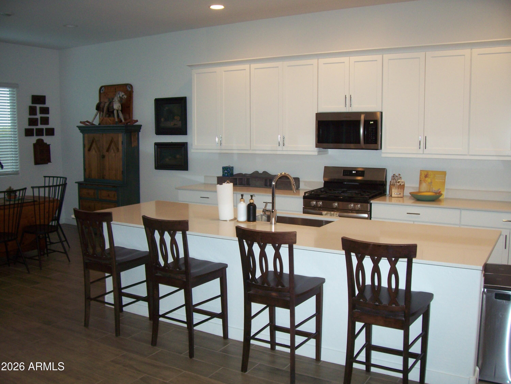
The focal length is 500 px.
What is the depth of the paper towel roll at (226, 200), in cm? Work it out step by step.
Edge pixels: (226, 181), (228, 220)
Physical size ≈ 32.1 cm
Apparent size = √((228 − 226)² + (220 − 181)²) = 39 px
Depth = focal length × physical size ÷ apparent size = 500 × 32.1 ÷ 39 = 411.5 cm
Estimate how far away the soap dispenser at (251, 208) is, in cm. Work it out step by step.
Edge pixels: (251, 194), (251, 222)
Physical size ≈ 21.3 cm
Apparent size = 222 − 194 = 28 px
Depth = focal length × physical size ÷ apparent size = 500 × 21.3 ÷ 28 = 380.4 cm
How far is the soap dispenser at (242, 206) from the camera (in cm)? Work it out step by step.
Edge pixels: (242, 194), (242, 221)
Physical size ≈ 21.4 cm
Apparent size = 221 − 194 = 27 px
Depth = focal length × physical size ÷ apparent size = 500 × 21.4 ÷ 27 = 396.3 cm
